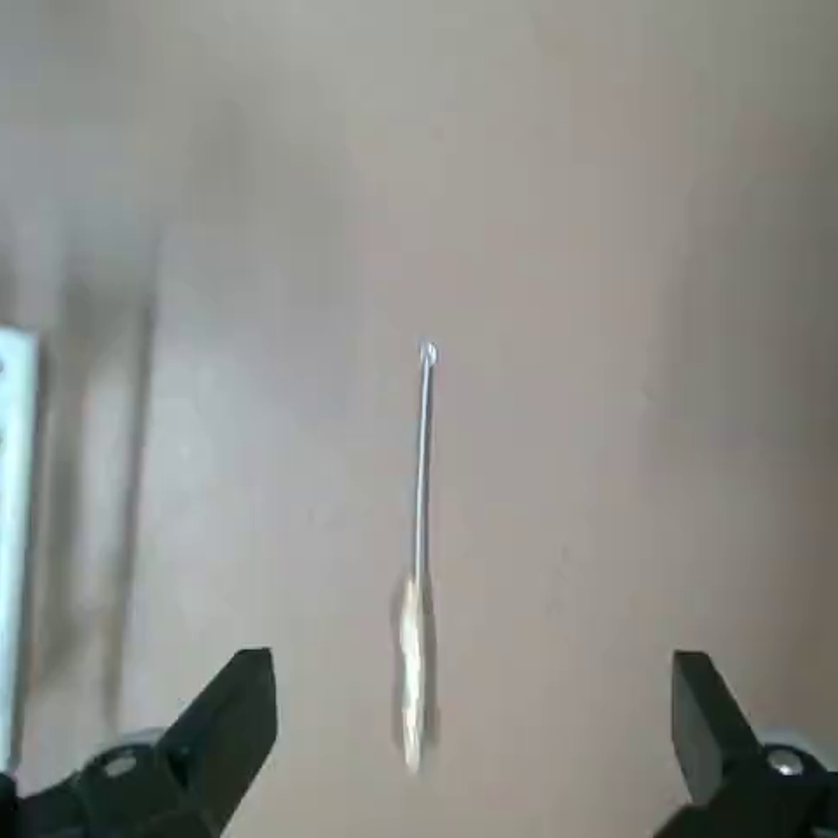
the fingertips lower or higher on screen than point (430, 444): lower
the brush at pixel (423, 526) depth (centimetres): 30.7
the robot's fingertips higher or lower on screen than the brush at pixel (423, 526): lower
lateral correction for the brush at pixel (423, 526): left
